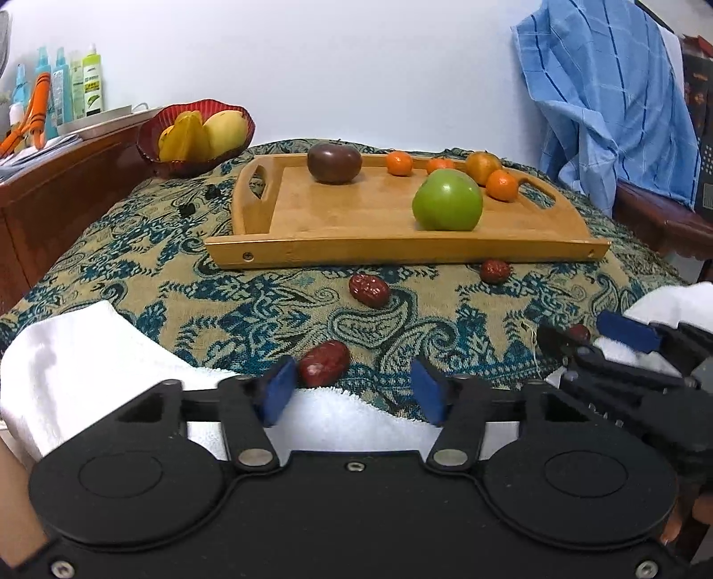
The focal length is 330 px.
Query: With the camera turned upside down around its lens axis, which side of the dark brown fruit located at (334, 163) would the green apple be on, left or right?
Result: left
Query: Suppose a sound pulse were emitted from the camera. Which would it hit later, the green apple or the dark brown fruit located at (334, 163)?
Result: the dark brown fruit
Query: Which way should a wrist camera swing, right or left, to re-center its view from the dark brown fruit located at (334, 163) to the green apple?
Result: right
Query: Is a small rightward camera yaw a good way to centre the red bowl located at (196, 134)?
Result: no
